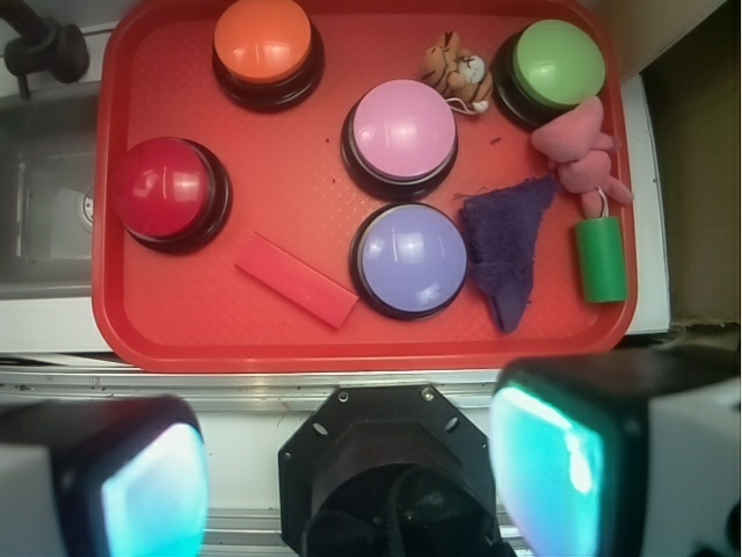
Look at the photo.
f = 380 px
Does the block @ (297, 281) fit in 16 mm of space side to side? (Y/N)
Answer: N
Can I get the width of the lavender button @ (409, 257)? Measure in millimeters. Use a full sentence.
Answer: The lavender button @ (409, 257) is approximately 76 mm in width.
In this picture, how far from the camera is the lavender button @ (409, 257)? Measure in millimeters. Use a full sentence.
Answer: The depth of the lavender button @ (409, 257) is 260 mm.
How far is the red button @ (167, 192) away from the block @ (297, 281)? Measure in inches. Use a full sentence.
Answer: A straight line from the red button @ (167, 192) to the block @ (297, 281) would be 4.2 in long.
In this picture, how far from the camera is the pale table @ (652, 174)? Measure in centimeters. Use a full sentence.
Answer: The pale table @ (652, 174) appears at a camera distance of 29.1 cm.
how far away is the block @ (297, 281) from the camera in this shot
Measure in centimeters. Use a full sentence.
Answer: The camera is separated from the block @ (297, 281) by 27.5 cm.
